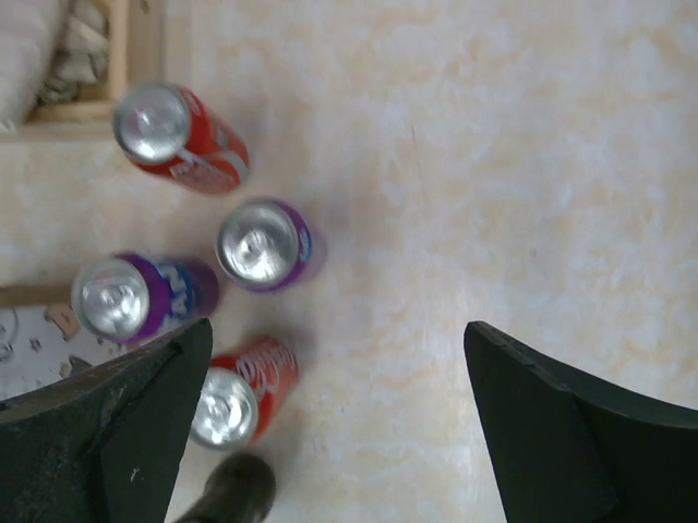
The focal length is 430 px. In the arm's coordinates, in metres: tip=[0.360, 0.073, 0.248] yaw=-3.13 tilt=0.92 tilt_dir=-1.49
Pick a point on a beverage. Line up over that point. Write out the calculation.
Beverage: pixel (168, 133)
Spot straight below the gripper: (362, 299)
Offset right in the picture ~ -0.122 m
Offset up in the picture ~ 0.110 m
Picture right, in the arm's axes = (cos(yaw), sin(yaw)) = (cos(-3.13), sin(-3.13)) = (-1.000, -0.012)
Picture up, in the arm's axes = (-sin(yaw), cos(yaw)) = (0.012, -1.000)
Move = offset right * picture right + offset up * picture up = -0.122 * (-1.000, -0.012) + 0.110 * (0.012, -1.000) = (0.123, -0.109) m
Target = tip + move = (0.360, 0.073) + (0.123, -0.109) = (0.483, -0.036) m
Distance to move = sqrt(0.123**2 + (-0.109)**2) = 0.164 m
Already lined up (within 0.02 m)? 0.164 >= 0.02, so no
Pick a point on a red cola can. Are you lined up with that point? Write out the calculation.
Red cola can: pixel (248, 381)
Spot straight below the gripper: (362, 299)
Offset right in the picture ~ -0.070 m
Offset up in the picture ~ -0.050 m
Picture right, in the arm's axes = (cos(yaw), sin(yaw)) = (cos(-3.13), sin(-3.13)) = (-1.000, -0.012)
Picture up, in the arm's axes = (-sin(yaw), cos(yaw)) = (0.012, -1.000)
Move = offset right * picture right + offset up * picture up = -0.070 * (-1.000, -0.012) + (-0.050) * (0.012, -1.000) = (0.069, 0.051) m
Target = tip + move = (0.360, 0.073) + (0.069, 0.051) = (0.429, 0.124) m
Distance to move = sqrt(0.069**2 + 0.051**2) = 0.086 m
Lined up (within 0.02 m)? 0.086 >= 0.02, so no
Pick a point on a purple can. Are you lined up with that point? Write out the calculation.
Purple can: pixel (267, 250)
Spot straight below the gripper: (362, 299)
Offset right in the picture ~ -0.056 m
Offset up in the picture ~ 0.035 m
Picture right, in the arm's axes = (cos(yaw), sin(yaw)) = (cos(-3.13), sin(-3.13)) = (-1.000, -0.012)
Picture up, in the arm's axes = (-sin(yaw), cos(yaw)) = (0.012, -1.000)
Move = offset right * picture right + offset up * picture up = -0.056 * (-1.000, -0.012) + 0.035 * (0.012, -1.000) = (0.056, -0.034) m
Target = tip + move = (0.360, 0.073) + (0.056, -0.034) = (0.416, 0.039) m
Distance to move = sqrt(0.056**2 + (-0.034)**2) = 0.066 m
Lined up (within 0.02 m)? 0.066 >= 0.02, so no
